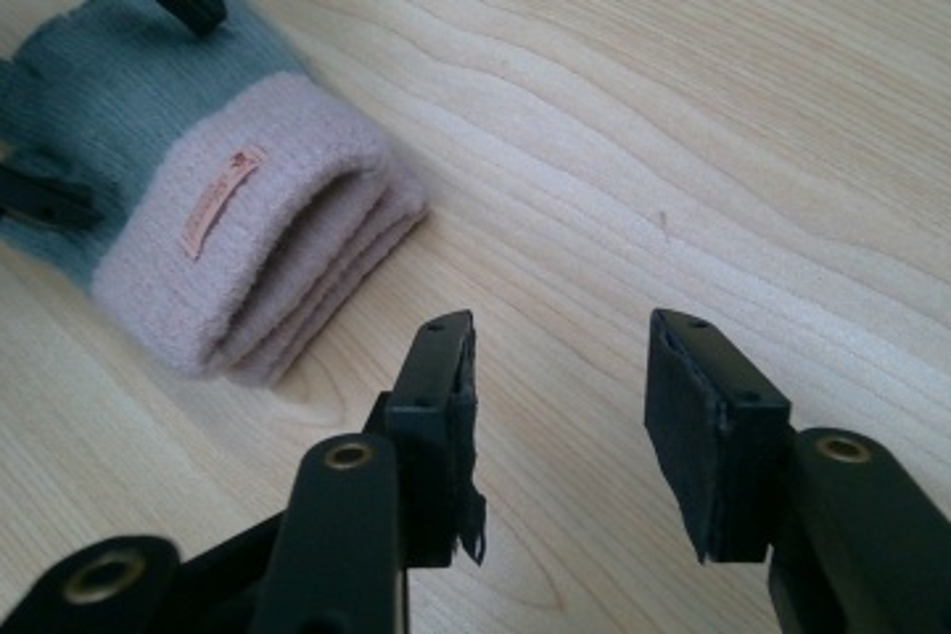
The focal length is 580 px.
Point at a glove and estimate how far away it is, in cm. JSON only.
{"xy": [260, 199], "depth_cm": 13.7}
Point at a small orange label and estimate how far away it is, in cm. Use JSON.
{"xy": [244, 162], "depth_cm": 14.4}
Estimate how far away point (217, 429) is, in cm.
16.6
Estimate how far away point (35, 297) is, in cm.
18.7
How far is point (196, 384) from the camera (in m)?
0.171
